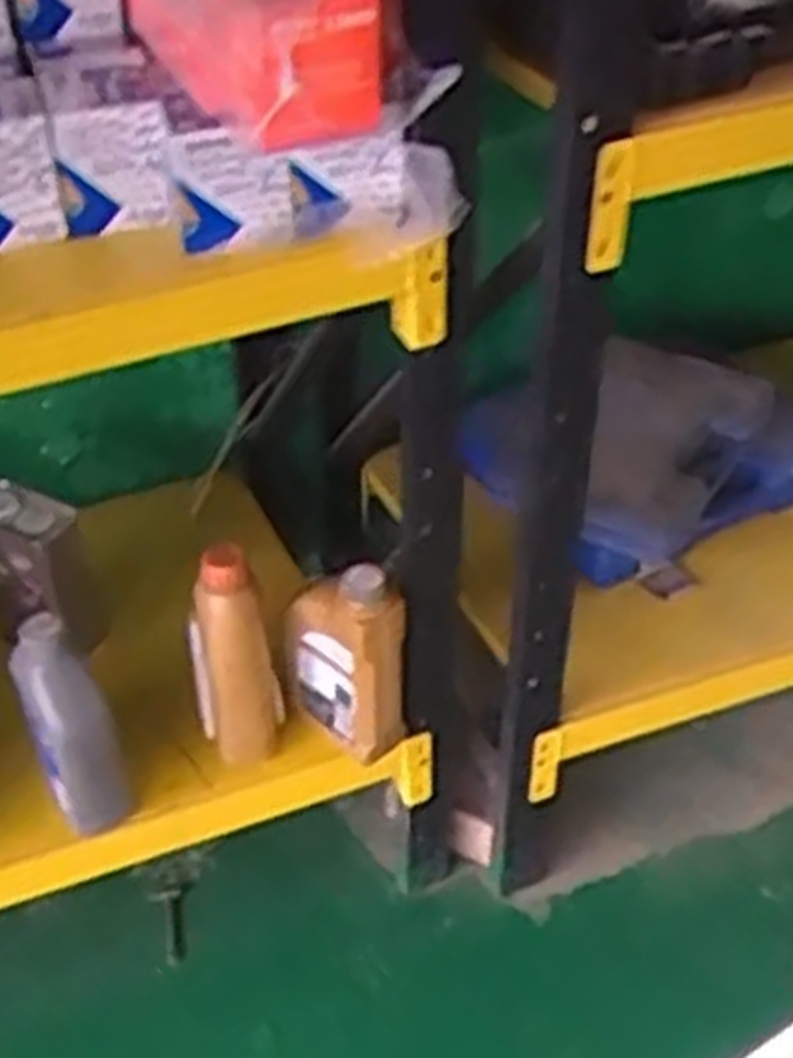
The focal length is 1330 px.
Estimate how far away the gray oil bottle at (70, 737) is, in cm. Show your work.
Endpoints: (34, 614), (106, 831)
True size: about 20.4 cm
Size in the image = sqrt((106 - 34)^2 + (831 - 614)^2) = 229 px
Distance from the camera = focal length * true size / size in the image = 1330 * 20.4 / 229 = 118.5 cm
